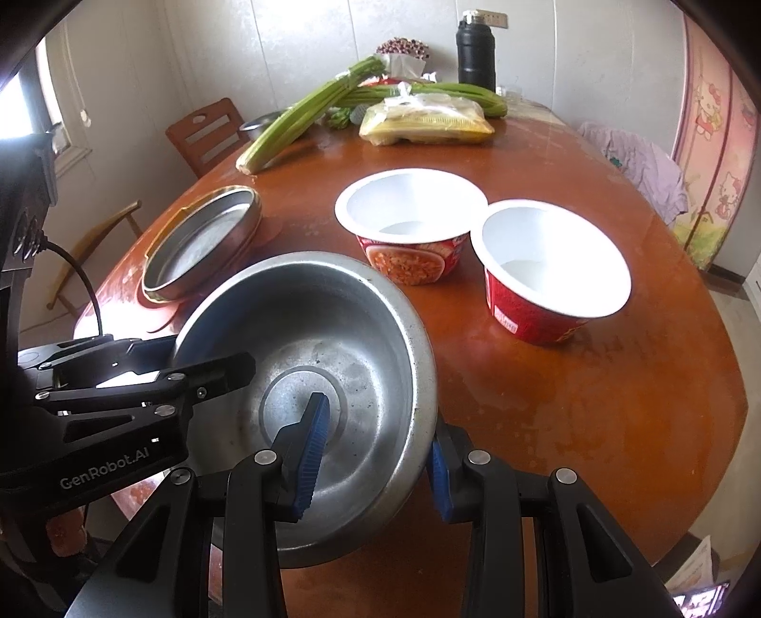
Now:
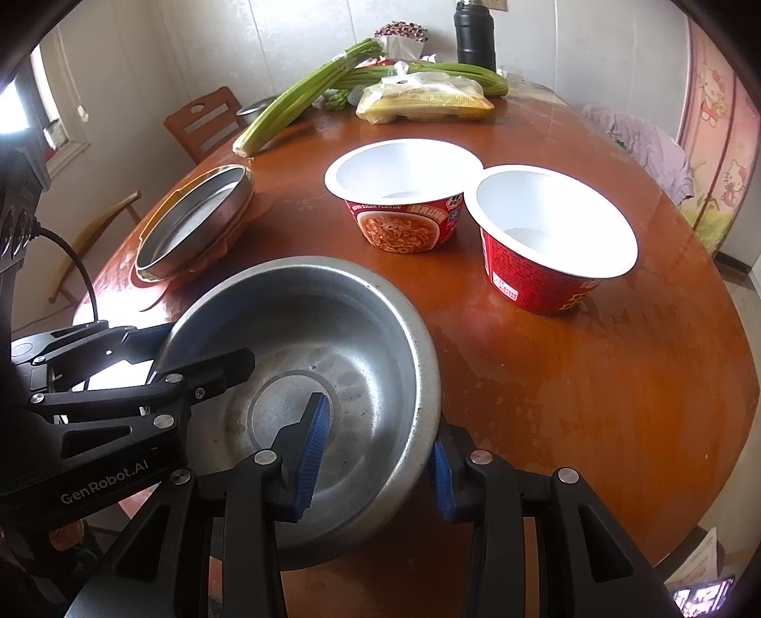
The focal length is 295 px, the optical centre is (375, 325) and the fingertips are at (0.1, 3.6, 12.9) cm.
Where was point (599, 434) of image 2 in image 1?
[590, 453]
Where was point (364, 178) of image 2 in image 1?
[372, 209]
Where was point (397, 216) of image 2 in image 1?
[406, 251]
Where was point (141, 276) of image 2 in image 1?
[148, 296]
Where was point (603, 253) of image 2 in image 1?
[597, 290]
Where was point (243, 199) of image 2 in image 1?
[252, 224]
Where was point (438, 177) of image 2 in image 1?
[444, 211]
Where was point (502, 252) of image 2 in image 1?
[504, 291]
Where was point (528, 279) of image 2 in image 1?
[527, 315]
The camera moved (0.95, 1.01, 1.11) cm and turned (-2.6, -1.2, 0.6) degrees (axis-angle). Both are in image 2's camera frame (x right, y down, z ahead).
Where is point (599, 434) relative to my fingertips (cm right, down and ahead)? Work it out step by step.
In image 1: (590, 453)
Lens distortion: too large to triangulate
Estimated depth: about 11.2 cm
Right of the camera: about 11.6 cm
Down from the camera: about 5.7 cm
From the fingertips = (right, down, depth) - fingertips = (11.6, 5.7, 11.2) - (0.1, 3.6, 12.9) = (11.5, 2.1, -1.7) cm
Would the fingertips close on that exact spot? no
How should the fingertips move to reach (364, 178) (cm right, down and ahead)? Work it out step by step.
In image 1: (372, 209)
Lens distortion: too large to triangulate
Estimated depth: about 21.4 cm
Right of the camera: about -0.8 cm
Down from the camera: about -11.7 cm
From the fingertips = (right, down, depth) - fingertips = (-0.8, -11.7, 21.4) - (0.1, 3.6, 12.9) = (-0.9, -15.3, 8.5) cm
Would the fingertips close on that exact spot? no
